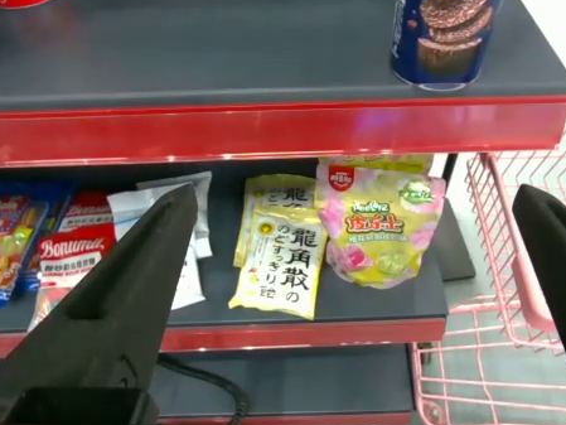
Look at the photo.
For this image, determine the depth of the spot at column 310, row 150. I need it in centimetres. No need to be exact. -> Looks like 31 centimetres.
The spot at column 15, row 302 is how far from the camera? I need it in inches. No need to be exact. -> It's about 27 inches away.
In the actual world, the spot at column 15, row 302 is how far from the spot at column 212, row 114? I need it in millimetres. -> The distance is about 580 millimetres.
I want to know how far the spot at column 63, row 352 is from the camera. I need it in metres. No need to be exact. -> It's 0.07 metres away.
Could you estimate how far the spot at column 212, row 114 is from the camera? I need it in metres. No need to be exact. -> 0.30 metres or so.
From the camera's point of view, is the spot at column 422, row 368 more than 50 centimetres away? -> Yes
